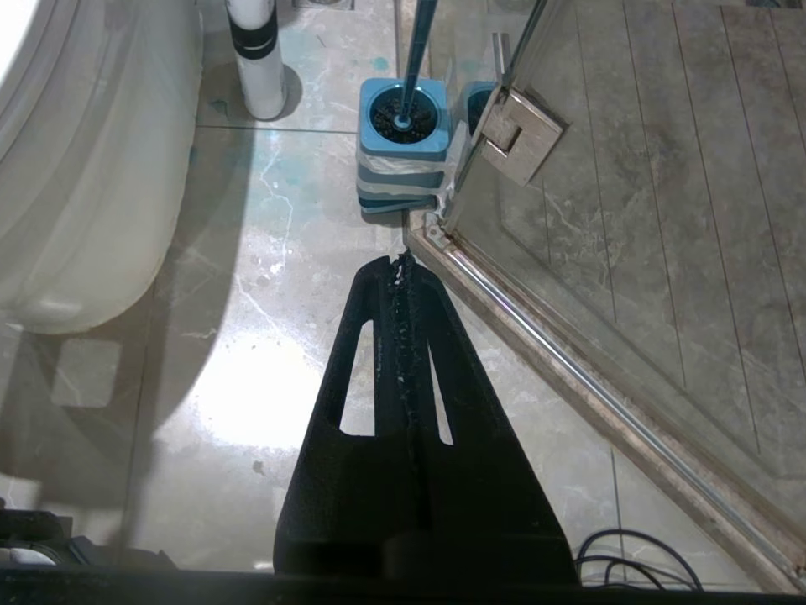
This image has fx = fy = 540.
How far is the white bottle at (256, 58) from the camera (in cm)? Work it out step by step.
Physical size: about 5.4 cm
Opposite edges: (237, 61), (280, 55)
Size in the image = sqrt((280 - 237)^2 + (61 - 55)^2) = 43 px
Depth = focal length * physical size / size in the image = 540 * 5.4 / 43 = 67.8 cm
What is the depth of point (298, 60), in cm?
81.9
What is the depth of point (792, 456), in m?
0.49
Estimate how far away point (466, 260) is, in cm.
65.8
